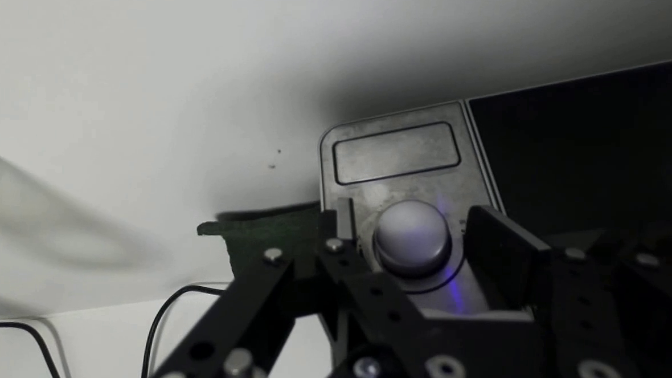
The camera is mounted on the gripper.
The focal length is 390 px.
Operator: Let me know the depth of the spot at pixel (597, 172).
Robot: 174mm
Operator: I'm checking: the spot at pixel (537, 119) further than 100mm from the camera? (yes/no)
Robot: yes
Operator: Does the camera see the spot at pixel (548, 111) at a greater distance than the spot at pixel (598, 373)? (yes/no)
Robot: yes
Operator: Distance between the control panel at (397, 154) and the spot at pixel (299, 277) please
Robot: 96mm
Operator: What's the distance from my viewpoint to the control panel at (397, 154)?
Robot: 194mm
Operator: What is the distance between the camera and the spot at pixel (299, 277)?
Robot: 119mm
